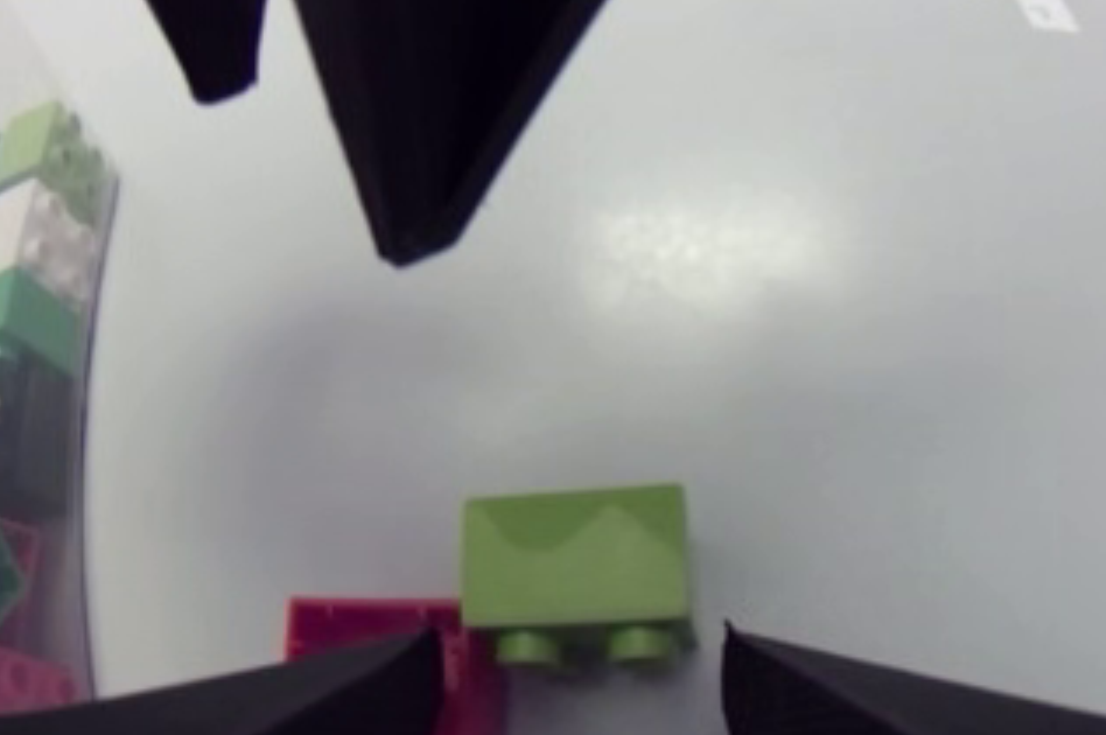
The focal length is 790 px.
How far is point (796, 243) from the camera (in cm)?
15.5
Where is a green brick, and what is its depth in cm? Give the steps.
Position in the image: (579, 554)
Endpoints: (465, 583), (688, 570)
Size in the image = sqrt((688 - 465)^2 + (583 - 570)^2) = 223 px
Real size ≈ 3.1 cm
Depth = focal length * real size / size in the image = 790 * 3.1 / 223 = 11.0 cm
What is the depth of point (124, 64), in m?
0.239
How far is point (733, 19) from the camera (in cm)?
18.4
